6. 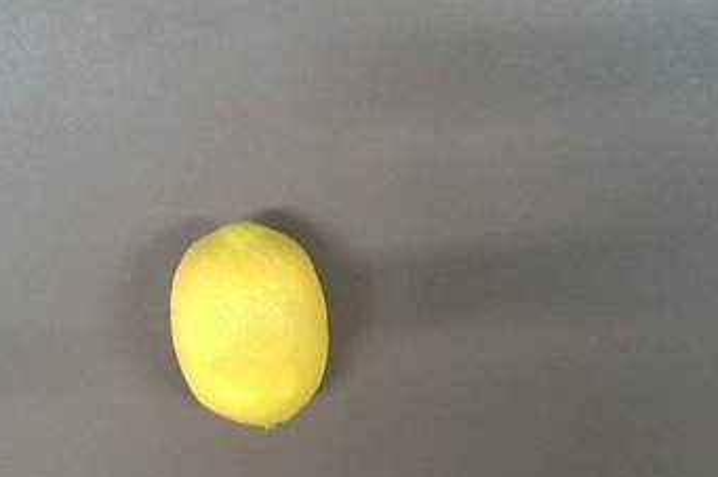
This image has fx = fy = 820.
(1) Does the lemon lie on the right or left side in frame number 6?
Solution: left
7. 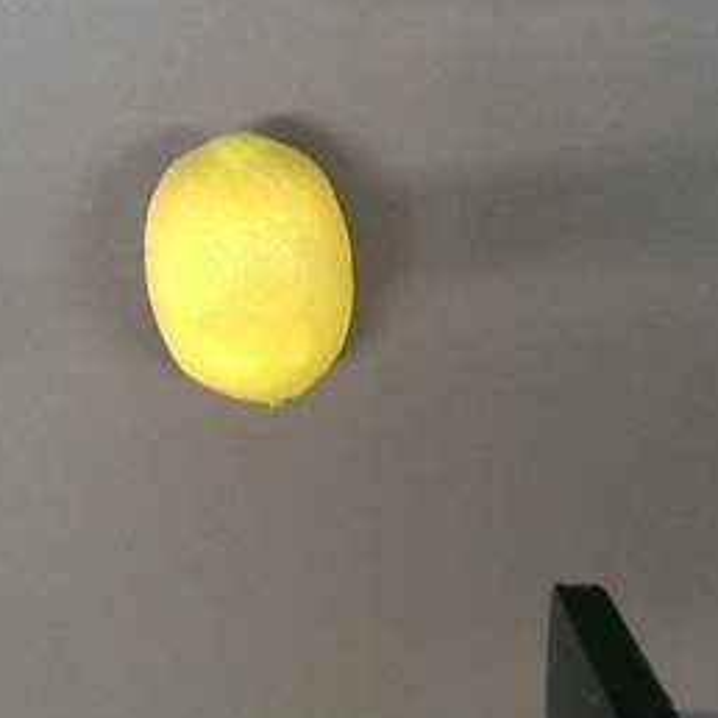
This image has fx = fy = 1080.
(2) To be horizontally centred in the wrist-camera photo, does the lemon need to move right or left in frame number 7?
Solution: right
